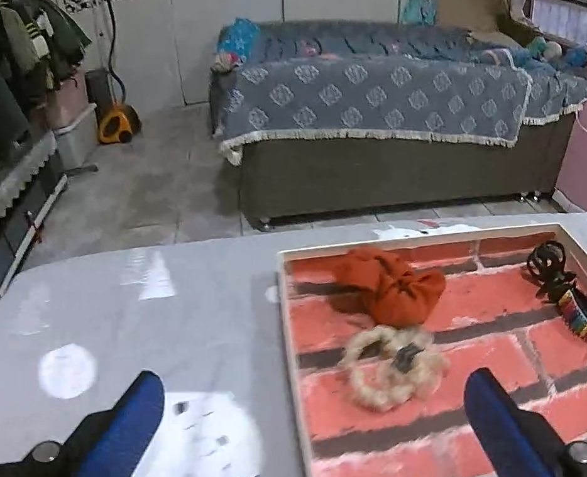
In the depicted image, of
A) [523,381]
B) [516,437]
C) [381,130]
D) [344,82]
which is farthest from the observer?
[381,130]

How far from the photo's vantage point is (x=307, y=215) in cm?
177.3

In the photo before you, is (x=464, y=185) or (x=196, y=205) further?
(x=196, y=205)

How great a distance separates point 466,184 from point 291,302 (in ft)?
5.311

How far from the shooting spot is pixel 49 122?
2161 millimetres

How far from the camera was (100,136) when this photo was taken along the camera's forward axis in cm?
272.5

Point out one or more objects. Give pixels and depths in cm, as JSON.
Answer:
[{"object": "cream scrunchie", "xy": [393, 370], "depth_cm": 27.1}, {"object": "orange scrunchie", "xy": [390, 285], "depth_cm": 32.1}, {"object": "bed", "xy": [374, 119], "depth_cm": 144.8}, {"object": "shallow tray", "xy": [296, 383], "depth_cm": 25.4}]

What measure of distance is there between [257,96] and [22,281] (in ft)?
3.660

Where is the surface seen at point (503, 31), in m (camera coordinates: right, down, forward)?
(1.861, -1.920, 2.769)

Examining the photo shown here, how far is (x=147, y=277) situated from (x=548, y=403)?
40.1 cm

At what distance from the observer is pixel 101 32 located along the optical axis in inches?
105.67

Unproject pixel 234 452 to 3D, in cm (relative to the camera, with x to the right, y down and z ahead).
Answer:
(-4.3, 14.9, 24.0)

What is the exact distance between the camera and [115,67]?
2897mm

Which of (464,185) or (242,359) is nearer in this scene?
(242,359)

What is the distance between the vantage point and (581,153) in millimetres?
1539

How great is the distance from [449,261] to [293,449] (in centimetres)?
25.5

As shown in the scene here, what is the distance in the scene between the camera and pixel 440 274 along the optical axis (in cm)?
32.9

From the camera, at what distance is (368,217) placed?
5.814 feet
